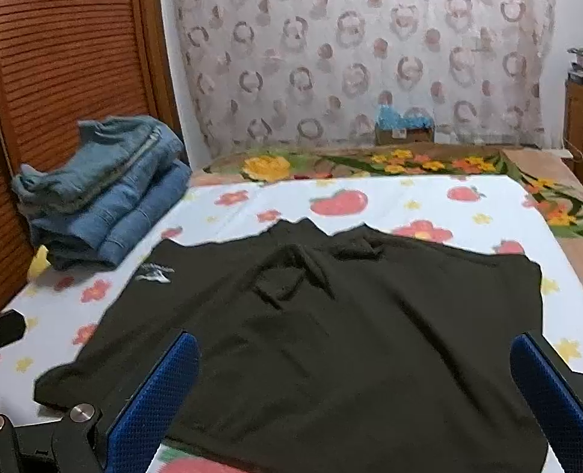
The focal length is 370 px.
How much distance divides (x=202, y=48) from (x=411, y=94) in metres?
1.325

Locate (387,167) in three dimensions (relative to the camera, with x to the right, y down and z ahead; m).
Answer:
(0.328, -0.240, 1.273)

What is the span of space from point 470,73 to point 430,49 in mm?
259

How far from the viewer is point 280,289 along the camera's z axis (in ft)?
1.002

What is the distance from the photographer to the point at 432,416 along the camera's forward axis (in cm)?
18.1

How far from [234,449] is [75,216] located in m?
0.344

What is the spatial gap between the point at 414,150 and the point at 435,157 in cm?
10.9

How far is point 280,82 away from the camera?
2132 millimetres

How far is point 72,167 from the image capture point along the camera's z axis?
42.1cm

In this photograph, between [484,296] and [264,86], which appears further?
[264,86]

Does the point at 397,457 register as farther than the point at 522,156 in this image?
No

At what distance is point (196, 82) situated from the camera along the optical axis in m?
2.274

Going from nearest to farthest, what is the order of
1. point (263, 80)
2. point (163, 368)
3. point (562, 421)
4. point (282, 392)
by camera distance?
1. point (562, 421)
2. point (163, 368)
3. point (282, 392)
4. point (263, 80)

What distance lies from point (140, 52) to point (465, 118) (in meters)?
1.695

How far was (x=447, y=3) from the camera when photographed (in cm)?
164.4

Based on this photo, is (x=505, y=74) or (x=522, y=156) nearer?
(x=522, y=156)

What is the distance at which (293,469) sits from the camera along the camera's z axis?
0.167m

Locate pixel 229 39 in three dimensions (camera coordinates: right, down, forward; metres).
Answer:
(-0.415, -1.186, 2.082)

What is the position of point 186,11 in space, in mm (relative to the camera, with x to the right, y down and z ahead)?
(-728, -1418, 2065)

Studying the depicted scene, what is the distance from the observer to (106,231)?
42.1 cm

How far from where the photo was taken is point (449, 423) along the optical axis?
0.174m

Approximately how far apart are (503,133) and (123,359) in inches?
85.75

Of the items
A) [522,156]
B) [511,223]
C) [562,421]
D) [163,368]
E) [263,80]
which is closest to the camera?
[562,421]
